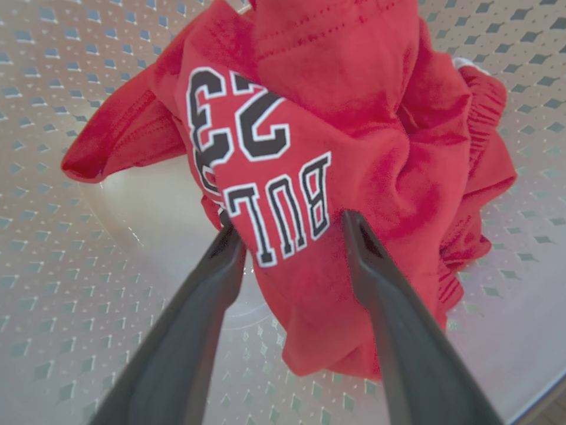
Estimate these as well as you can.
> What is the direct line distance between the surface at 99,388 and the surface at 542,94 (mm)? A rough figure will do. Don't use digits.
two hundred fifty-two millimetres
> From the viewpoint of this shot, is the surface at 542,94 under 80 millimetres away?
no
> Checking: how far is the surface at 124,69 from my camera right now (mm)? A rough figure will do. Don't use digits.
one hundred fifty-two millimetres
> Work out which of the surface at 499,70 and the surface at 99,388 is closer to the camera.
the surface at 99,388
